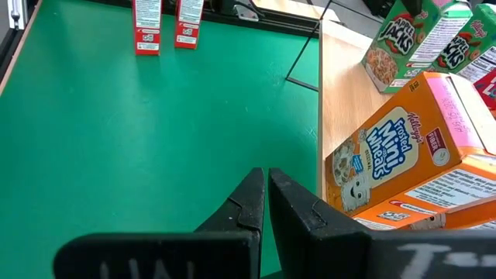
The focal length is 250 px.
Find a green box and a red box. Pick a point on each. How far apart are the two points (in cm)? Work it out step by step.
Green box: pixel (412, 39), depth ≈ 29.6 cm
Red box: pixel (142, 14), depth ≈ 39.6 cm
Difference across the image ≈ 37.1 cm
Depth difference = 39.6 - 29.6 = 10.0 cm
Straight-line distance = √(difference across the image² + depth difference²) = √(37.1² + 10.0²) = 38.4 cm
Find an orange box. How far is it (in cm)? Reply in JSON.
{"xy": [411, 169], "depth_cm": 14.9}
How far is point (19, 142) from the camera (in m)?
0.318
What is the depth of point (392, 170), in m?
0.163
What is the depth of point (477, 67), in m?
0.301
